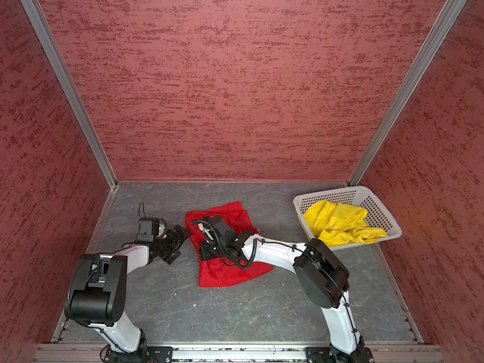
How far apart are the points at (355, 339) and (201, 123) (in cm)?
88.3
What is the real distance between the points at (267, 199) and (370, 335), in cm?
63.9
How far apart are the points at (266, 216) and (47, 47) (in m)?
0.980
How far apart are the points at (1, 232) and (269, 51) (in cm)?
93.0
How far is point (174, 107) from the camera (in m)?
0.965
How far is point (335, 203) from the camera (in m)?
1.091
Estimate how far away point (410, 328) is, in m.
0.845
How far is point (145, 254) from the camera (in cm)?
68.5
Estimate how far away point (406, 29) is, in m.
0.783
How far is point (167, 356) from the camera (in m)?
0.754
